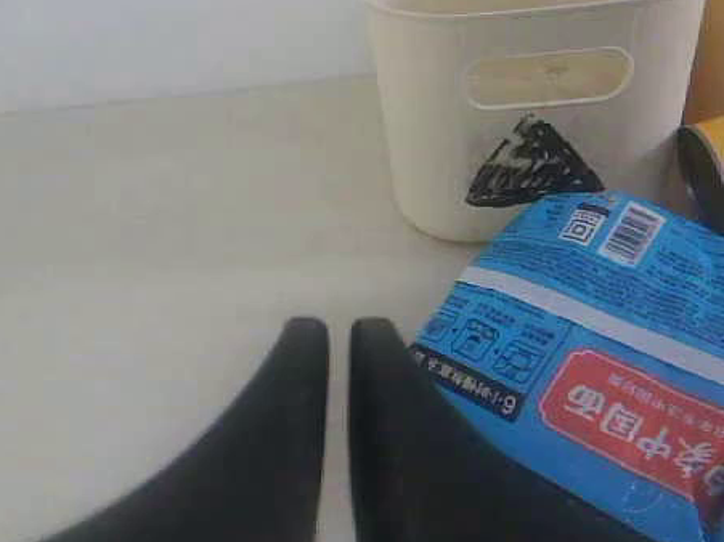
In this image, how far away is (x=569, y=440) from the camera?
26.9cm

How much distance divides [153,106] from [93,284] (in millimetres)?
254

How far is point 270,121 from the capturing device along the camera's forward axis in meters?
0.622

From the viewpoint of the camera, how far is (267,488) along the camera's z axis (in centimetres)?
7.1

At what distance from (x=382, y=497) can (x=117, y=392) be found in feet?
1.138

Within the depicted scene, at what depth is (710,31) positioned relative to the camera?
0.473 m

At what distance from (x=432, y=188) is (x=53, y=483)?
0.758ft

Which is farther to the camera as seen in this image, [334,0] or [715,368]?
[334,0]

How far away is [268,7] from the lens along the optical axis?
0.636 m

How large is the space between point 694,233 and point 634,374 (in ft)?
0.252

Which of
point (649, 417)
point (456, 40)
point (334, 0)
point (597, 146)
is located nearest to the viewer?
point (649, 417)

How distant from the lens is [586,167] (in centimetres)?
40.7

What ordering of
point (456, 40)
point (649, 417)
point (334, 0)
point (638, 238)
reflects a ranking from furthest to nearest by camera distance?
point (334, 0), point (456, 40), point (638, 238), point (649, 417)

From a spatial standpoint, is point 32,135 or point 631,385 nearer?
point 631,385

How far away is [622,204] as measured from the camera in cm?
33.6

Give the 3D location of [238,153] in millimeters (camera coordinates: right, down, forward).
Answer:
(-92, -88, 581)

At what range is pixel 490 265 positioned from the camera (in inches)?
13.26

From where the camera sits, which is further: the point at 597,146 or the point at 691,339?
the point at 597,146

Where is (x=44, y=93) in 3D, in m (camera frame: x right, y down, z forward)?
(-0.278, -0.155, 0.679)

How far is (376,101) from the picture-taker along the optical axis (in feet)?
2.060

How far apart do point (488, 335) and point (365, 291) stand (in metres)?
0.137

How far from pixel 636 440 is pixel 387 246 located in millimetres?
224

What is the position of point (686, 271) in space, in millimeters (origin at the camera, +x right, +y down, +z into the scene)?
(125, 0, 311)
